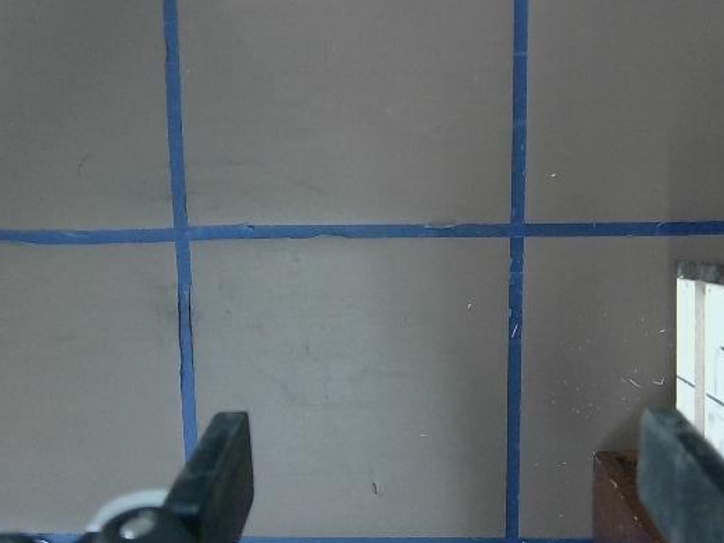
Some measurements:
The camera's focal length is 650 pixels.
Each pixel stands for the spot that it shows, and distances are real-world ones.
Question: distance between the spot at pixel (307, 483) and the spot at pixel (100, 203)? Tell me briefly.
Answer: Looks like 25.4 cm.

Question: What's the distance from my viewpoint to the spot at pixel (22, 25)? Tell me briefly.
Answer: It's about 46.2 cm away.

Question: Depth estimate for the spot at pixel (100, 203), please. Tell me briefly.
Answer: Its depth is about 47.5 cm.

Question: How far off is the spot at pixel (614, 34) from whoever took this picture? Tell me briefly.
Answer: About 42.9 cm.

